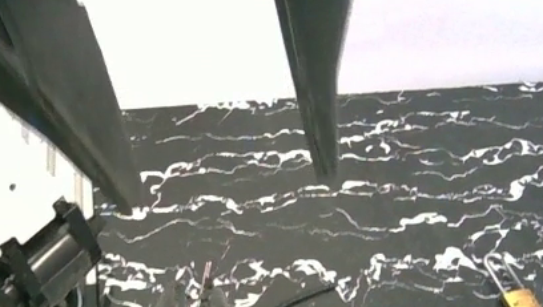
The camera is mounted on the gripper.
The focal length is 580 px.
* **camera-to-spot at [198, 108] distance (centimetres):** 71.1
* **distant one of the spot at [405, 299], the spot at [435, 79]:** spot at [435, 79]
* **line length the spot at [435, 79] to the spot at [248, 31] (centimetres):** 26.4
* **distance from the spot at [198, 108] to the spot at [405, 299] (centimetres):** 32.9
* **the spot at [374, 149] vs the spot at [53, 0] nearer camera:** spot at [53, 0]
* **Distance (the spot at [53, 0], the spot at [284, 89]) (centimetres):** 59.2
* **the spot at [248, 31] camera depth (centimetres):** 70.8
